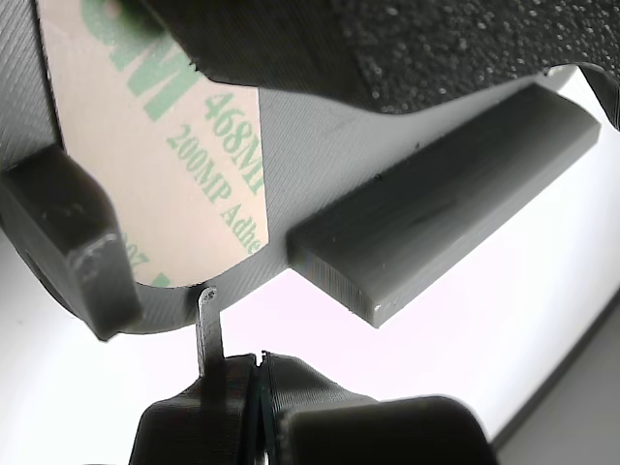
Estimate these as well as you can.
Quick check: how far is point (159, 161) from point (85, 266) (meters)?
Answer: 0.030 m.
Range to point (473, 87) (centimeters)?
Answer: 6.4 cm.
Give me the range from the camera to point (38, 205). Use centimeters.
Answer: 6.4 cm.
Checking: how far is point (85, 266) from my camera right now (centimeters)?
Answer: 6.1 cm.
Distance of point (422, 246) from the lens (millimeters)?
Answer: 117 mm.
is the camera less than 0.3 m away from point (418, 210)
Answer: Yes.
